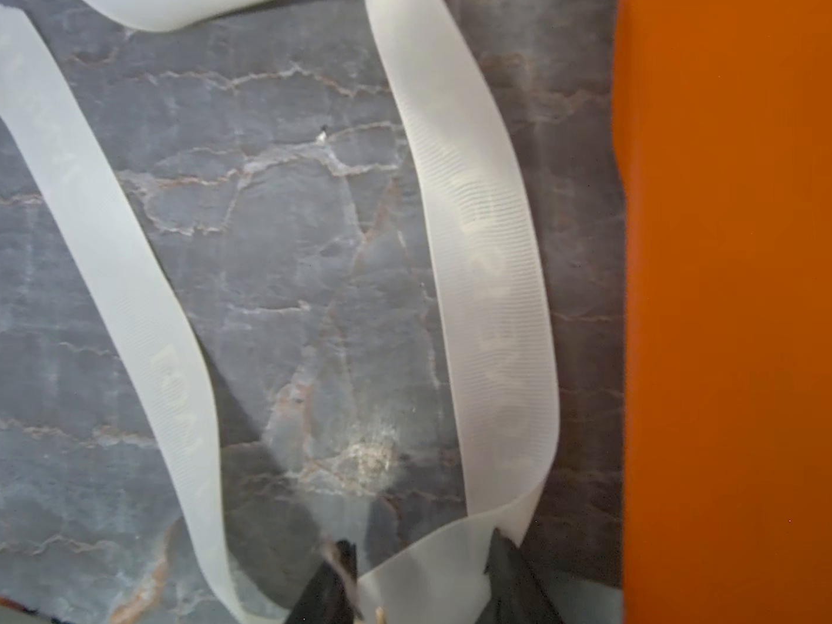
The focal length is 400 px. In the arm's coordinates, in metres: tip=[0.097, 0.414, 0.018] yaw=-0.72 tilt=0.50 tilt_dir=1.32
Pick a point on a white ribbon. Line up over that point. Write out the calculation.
White ribbon: at (426, 586)
Where the gripper would land: (425, 544)
Gap right in the picture ≈ 0.001 m
Gap up in the picture ≈ -0.010 m
Picture right, in the arm's axes = (cos(yaw), sin(yaw)) = (cos(-0.72), sin(-0.72)) = (0.752, -0.659)
Picture up, in the arm's axes = (-sin(yaw), cos(yaw)) = (0.659, 0.752)
Move = gap right × picture right + gap up × picture up = 0.001 × (0.752, -0.659) + (-0.010) × (0.659, 0.752) = (-0.006, -0.008) m
Target = tip + move = (0.097, 0.414) + (-0.006, -0.008) = (0.091, 0.406) m
Distance to move = √((-0.006)² + (-0.008)²) = 0.010 m
Lined up to begin with (within 0.02 m)? 0.010 < 0.02, so yes
